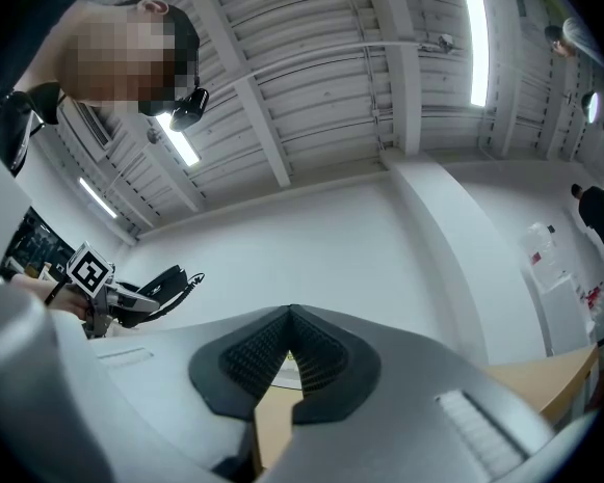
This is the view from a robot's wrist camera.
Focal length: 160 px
depth of the spot at (214, 108) -> 4.4 feet
Please estimate how far the spot at (214, 108) lies from the spot at (171, 145). -> 3.3 feet
Please tell me whether the spot at (265, 113) or the spot at (186, 169) is farther from the camera. -> the spot at (186, 169)
Between the spot at (189, 196) and the spot at (172, 176), how far is it? -> 1.4 feet
How far does the spot at (189, 196) lie from the point of view of this shot? -> 7.0 feet
I want to know how far the spot at (294, 159) is from the camera. -> 6.4 feet
